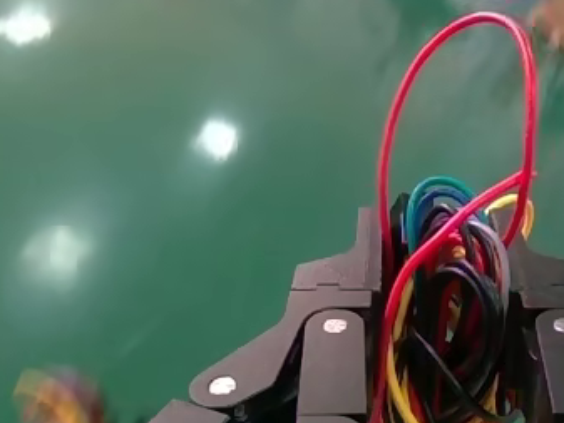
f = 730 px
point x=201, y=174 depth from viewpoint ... 8.1 feet
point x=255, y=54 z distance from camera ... 10.7 feet
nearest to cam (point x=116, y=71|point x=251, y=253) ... point x=251, y=253
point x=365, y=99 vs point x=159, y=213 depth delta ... 3.7 feet
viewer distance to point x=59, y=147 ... 7.5 feet
